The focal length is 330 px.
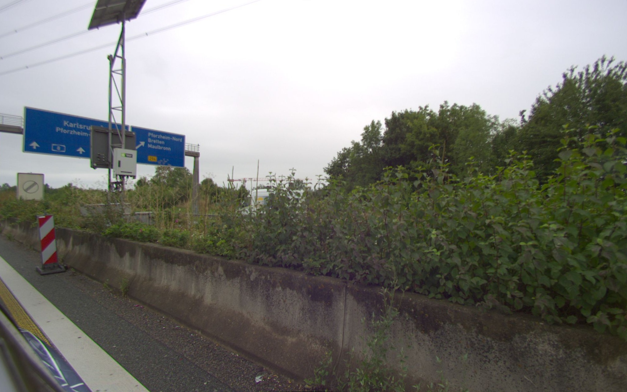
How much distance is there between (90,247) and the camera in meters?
6.71

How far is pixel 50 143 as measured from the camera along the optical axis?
3231 centimetres

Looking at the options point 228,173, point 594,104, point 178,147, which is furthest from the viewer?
point 178,147

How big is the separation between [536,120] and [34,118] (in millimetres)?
44995

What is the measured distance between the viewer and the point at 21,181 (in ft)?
63.5

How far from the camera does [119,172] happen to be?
335 inches

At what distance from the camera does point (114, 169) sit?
852 cm

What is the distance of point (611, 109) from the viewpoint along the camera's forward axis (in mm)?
20438

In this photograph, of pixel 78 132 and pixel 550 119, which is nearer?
pixel 550 119

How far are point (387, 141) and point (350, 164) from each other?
9.21m

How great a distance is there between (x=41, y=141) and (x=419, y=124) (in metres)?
37.1

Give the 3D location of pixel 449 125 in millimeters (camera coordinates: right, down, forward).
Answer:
(13068, -6259, 30279)

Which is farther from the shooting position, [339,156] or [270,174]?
[339,156]

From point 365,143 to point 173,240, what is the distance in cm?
3295

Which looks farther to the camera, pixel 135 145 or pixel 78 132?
pixel 78 132

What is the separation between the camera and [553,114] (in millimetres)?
23918

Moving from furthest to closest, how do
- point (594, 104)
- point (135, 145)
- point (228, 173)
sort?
1. point (594, 104)
2. point (135, 145)
3. point (228, 173)

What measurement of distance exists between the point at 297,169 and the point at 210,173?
12.7ft

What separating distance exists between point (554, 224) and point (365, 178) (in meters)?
35.8

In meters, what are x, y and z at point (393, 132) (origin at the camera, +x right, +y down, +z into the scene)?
(9.09, -6.43, 34.67)

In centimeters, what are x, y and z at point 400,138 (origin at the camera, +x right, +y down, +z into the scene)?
(964, -576, 3434)

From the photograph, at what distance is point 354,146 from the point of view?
36.3 meters

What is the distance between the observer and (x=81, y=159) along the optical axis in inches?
1349
